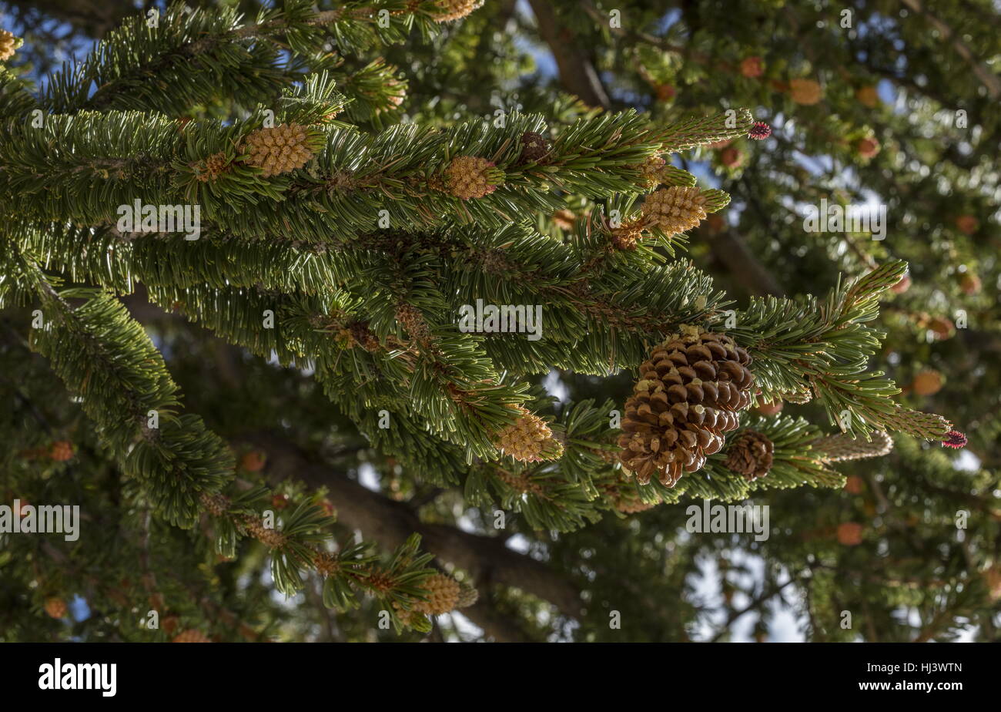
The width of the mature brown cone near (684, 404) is 4.6 cm.
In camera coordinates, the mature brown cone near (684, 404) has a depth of 48.7 cm.
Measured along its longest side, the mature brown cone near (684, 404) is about 7.5 cm.
